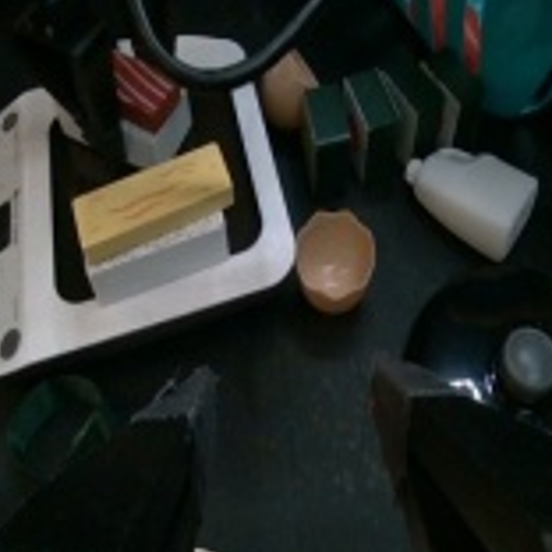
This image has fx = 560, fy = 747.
> Assess if the surface at column 334, row 51 is at a larger distance from the camera than the surface at column 348, row 185.
Yes.
> Going by depth from the camera, is the surface at column 345, row 69 the nearer one relative to the surface at column 263, row 178?
No.
> Quick check: how far is the surface at column 263, row 178 from the surface at column 306, row 192? Roughly is fine.
0.04 m.
